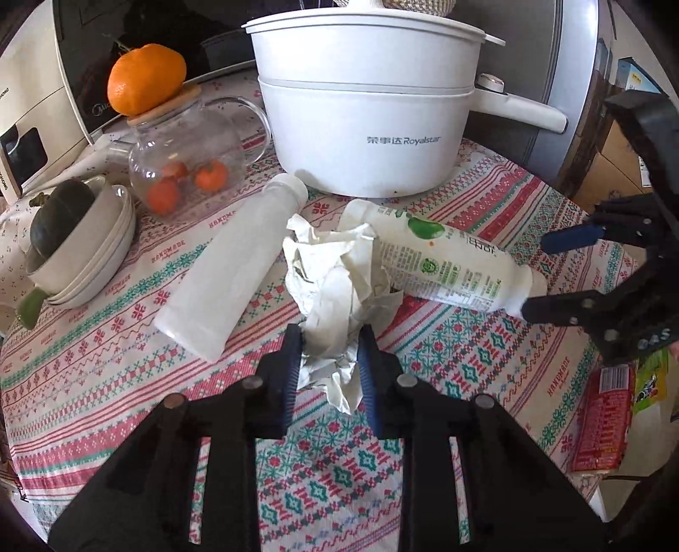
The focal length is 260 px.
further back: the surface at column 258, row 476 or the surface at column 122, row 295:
surface at column 122, row 295
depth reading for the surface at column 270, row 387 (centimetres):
7.6
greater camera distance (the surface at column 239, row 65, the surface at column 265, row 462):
surface at column 239, row 65
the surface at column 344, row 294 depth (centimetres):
10.2
